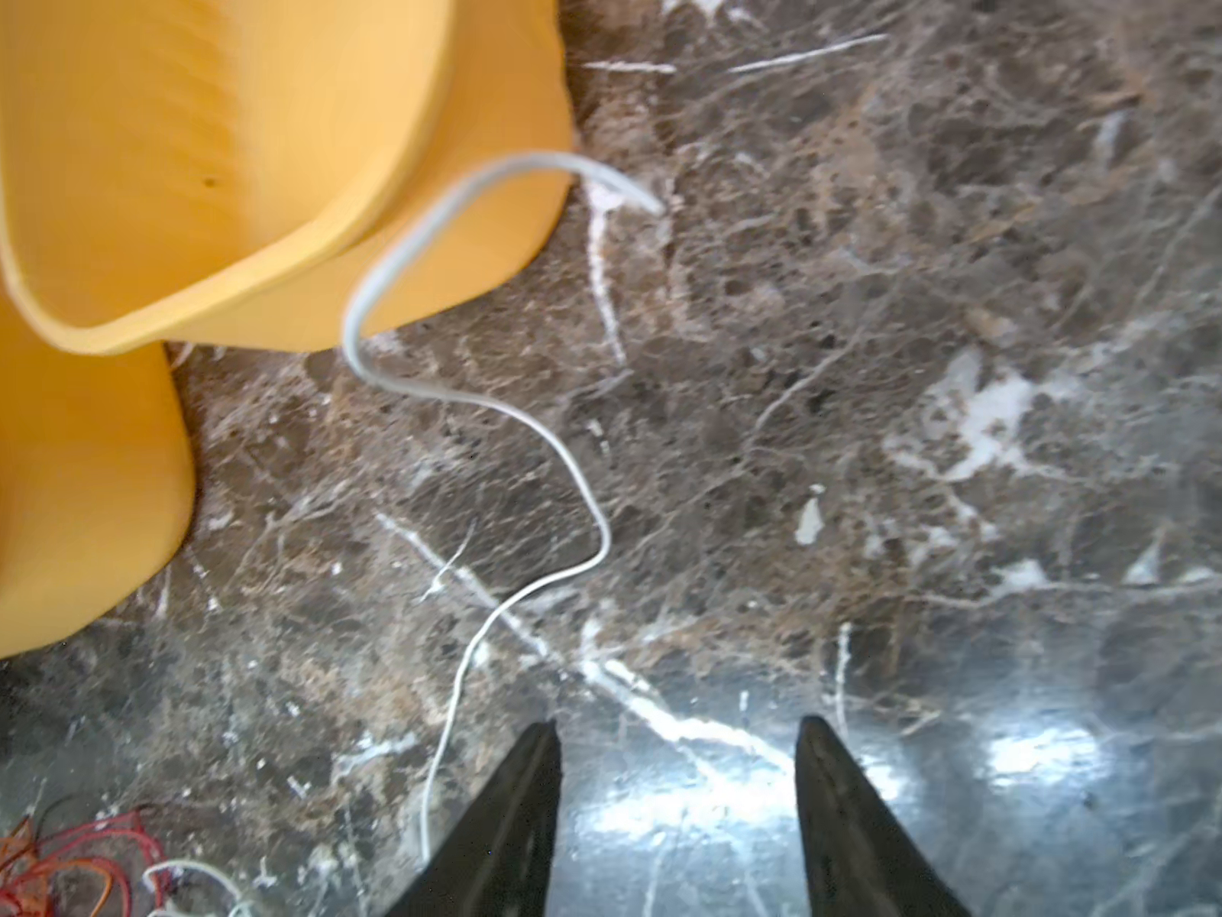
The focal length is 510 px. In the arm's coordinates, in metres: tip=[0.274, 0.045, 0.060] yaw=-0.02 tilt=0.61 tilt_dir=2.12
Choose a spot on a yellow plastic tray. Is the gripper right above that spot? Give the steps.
Yellow plastic tray: pixel (221, 144)
Spot straight below the gripper: (733, 659)
Offset right in the picture ≈ -0.187 m
Offset up in the picture ≈ 0.160 m
Picture right, in the arm's axes = (cos(yaw), sin(yaw)) = (cos(-0.02), sin(-0.02)) = (1.000, -0.020)
Picture up, in the arm's axes = (-sin(yaw), cos(yaw)) = (0.020, 1.000)
Move = offset right * picture right + offset up * picture up = -0.187 * (1.000, -0.020) + 0.160 * (0.020, 1.000) = (-0.184, 0.164) m
Goal = tip + move = (0.274, 0.045) + (-0.184, 0.164) = (0.090, 0.209) m
Distance to move = sqrt((-0.184)^2 + 0.164^2) = 0.246 m
Lined up (within 0.02 m)? 0.246 >= 0.02, so no
